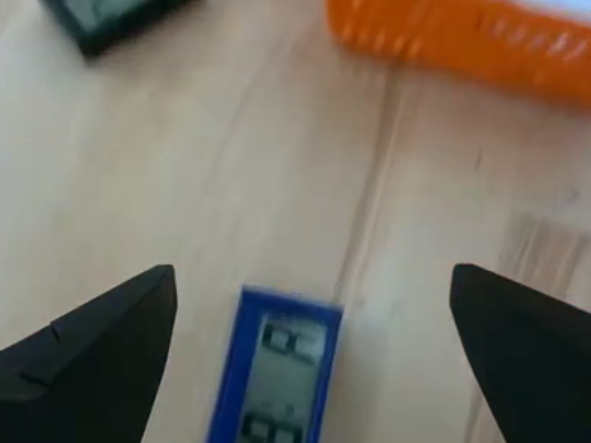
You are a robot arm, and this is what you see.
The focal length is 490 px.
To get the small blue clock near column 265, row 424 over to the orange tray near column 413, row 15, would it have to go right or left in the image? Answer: right
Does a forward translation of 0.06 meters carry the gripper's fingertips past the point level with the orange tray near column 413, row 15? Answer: No.
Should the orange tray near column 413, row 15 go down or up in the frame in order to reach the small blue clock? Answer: down
